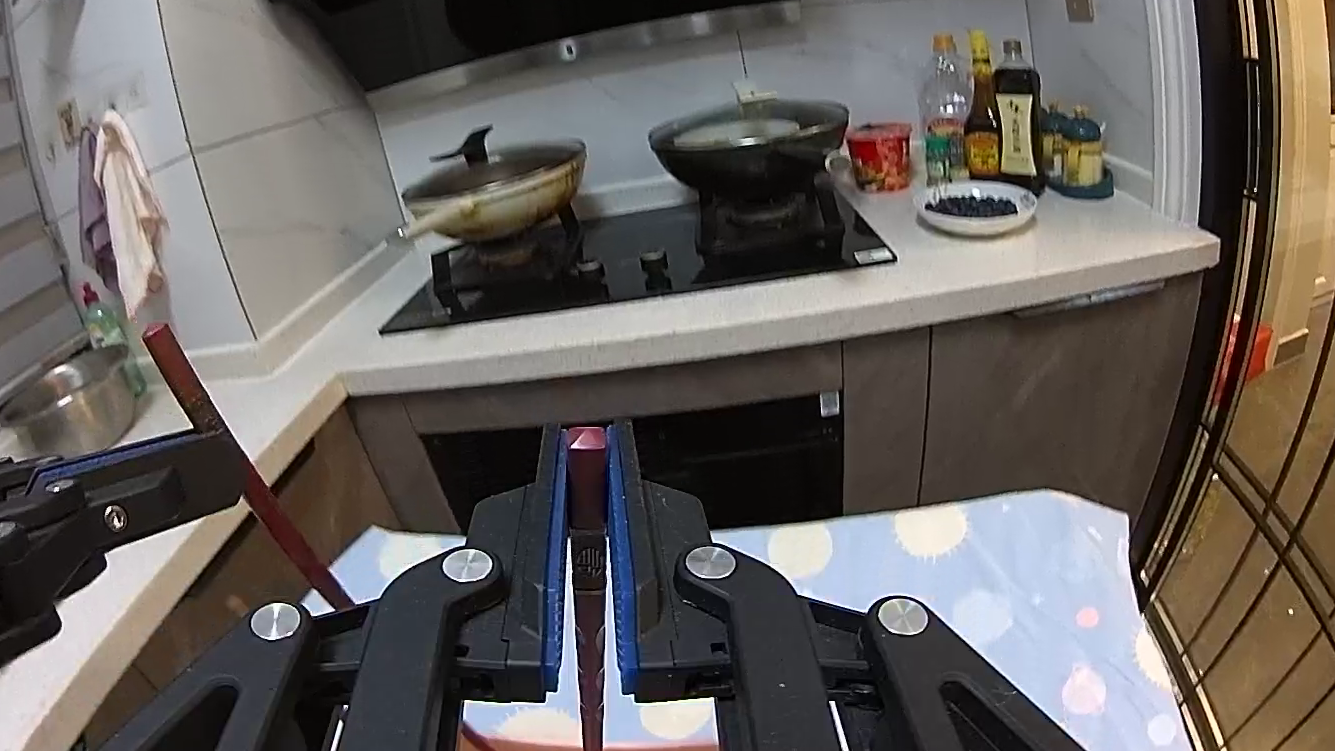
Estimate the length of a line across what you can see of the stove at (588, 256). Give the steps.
Physical span: about 70.5 cm
Edge pixels: (430, 279), (862, 218)
Span in pixels = sqrt((862 - 430)^2 + (279 - 218)^2) = 436 px
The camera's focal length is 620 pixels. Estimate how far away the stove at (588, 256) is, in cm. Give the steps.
Depth = focal length * physical span / span in pixels = 620 * 70.5 / 436 = 100.3 cm
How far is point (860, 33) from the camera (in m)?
1.069
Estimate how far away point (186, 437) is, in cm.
12.0
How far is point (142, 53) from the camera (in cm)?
69.0
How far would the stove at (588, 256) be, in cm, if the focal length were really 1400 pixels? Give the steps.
Depth = focal length * physical span / span in pixels = 1400 * 70.5 / 436 = 226.4 cm
